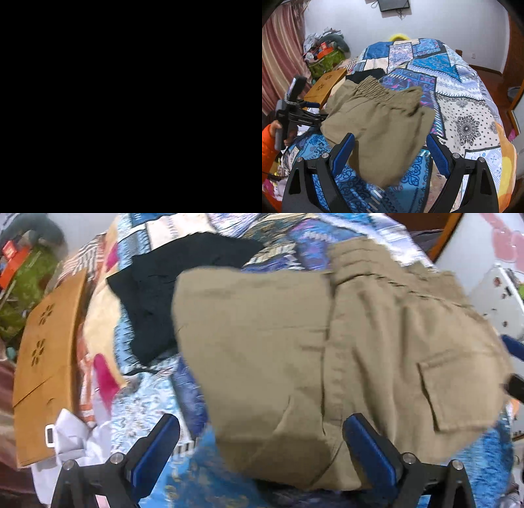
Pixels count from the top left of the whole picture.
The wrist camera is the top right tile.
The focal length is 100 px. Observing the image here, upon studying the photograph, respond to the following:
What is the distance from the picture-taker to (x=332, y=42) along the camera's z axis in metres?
1.16

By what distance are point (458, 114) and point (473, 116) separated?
0.06 metres

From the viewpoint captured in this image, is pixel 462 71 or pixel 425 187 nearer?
pixel 425 187

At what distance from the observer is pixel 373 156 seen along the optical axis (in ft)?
0.37

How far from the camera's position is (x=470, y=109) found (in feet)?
0.88

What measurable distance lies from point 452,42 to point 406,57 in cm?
115.1

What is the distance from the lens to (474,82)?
0.33 m

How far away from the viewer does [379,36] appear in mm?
1247

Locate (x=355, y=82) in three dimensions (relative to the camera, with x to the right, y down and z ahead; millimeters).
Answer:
(-192, -147, 539)

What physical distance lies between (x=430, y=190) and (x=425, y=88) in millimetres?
325

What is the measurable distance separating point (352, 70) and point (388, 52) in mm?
289

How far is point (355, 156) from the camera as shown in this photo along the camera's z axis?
0.11m

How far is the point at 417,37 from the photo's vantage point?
116.1 cm

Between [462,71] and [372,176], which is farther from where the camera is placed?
[462,71]

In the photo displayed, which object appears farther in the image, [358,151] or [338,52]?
[338,52]

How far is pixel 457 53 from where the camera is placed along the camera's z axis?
27.19 inches

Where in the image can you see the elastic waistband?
(375, 90)

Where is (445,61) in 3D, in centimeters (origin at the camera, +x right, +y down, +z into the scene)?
(31.6, -27.1, 46.8)
